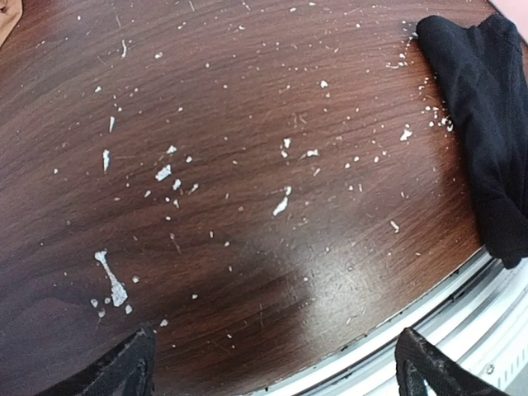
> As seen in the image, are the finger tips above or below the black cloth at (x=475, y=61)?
below
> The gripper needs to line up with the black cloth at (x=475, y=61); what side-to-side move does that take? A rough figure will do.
18 cm right
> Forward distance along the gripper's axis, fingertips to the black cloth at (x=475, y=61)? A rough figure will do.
15 cm
